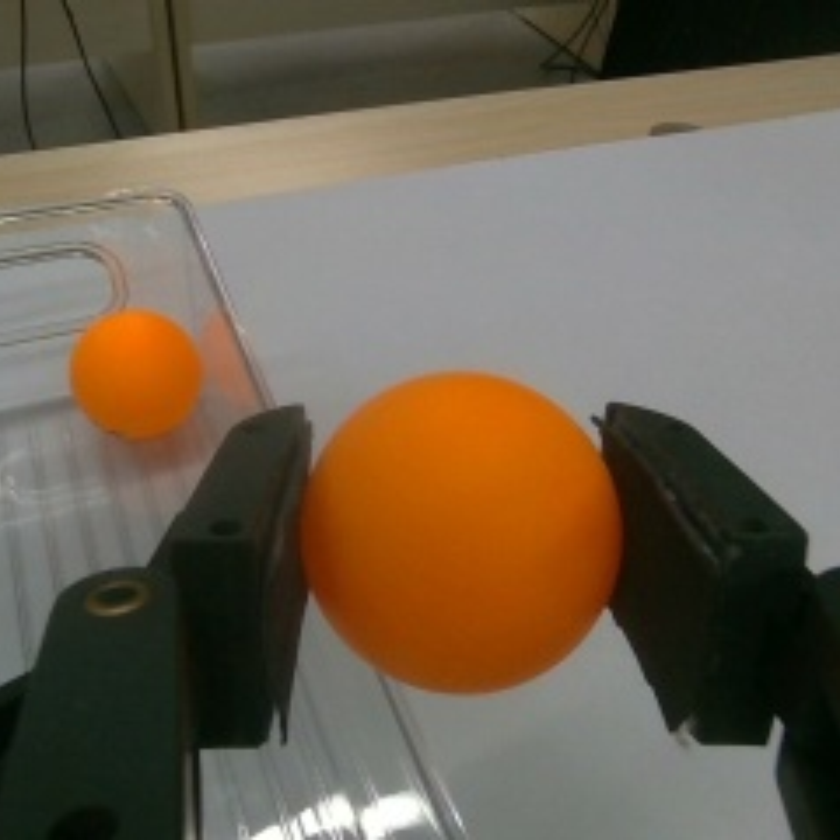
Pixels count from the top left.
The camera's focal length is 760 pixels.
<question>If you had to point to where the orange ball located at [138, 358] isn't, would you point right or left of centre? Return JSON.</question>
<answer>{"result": "right"}</answer>
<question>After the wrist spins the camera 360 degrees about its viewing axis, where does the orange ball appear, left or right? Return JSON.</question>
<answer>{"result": "left"}</answer>
